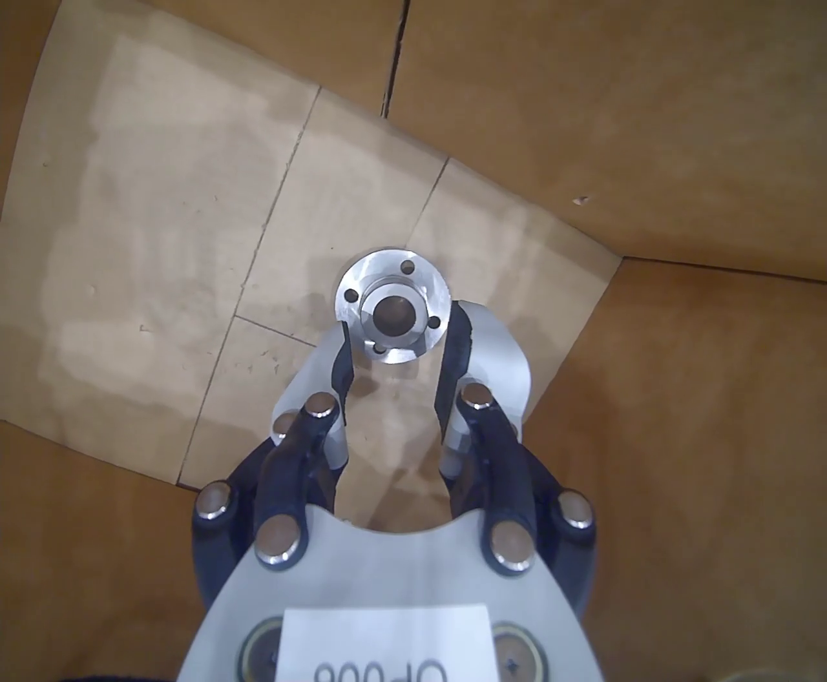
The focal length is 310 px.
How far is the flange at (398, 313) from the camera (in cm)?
14.0
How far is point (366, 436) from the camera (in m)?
0.167
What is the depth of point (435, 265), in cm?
14.8
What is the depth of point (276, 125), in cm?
12.5
